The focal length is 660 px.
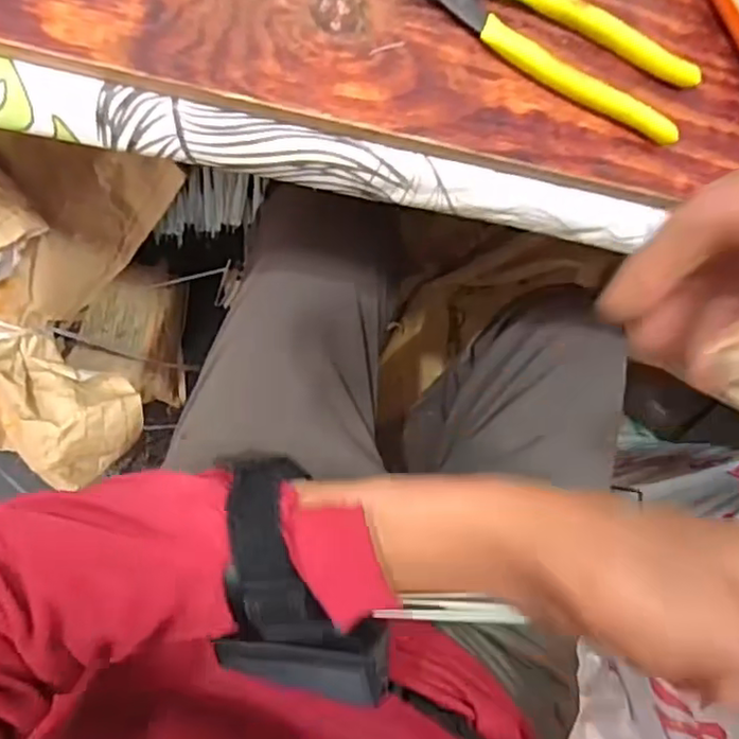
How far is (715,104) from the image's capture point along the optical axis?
387mm

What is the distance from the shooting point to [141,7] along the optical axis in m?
0.331

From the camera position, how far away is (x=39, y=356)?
0.724m

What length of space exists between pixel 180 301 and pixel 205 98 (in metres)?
0.637

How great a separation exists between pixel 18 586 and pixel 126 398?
54.8 centimetres

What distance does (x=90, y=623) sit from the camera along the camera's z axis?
0.219 meters

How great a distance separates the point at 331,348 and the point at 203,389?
0.108 metres

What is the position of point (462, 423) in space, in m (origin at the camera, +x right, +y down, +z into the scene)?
(0.084, 0.051, 0.603)

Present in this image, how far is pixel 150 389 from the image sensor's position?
896 millimetres

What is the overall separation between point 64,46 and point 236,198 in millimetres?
471

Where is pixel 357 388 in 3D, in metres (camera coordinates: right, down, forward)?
(-0.010, 0.017, 0.543)

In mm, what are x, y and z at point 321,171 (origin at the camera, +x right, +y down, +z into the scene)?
(-26, -106, 364)

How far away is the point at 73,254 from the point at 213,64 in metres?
0.394

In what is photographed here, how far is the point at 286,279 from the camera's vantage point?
0.526 metres

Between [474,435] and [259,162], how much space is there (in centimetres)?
32.1

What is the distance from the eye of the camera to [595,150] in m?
0.367

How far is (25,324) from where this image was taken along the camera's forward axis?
71.2 centimetres

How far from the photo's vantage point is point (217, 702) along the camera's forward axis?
309 mm
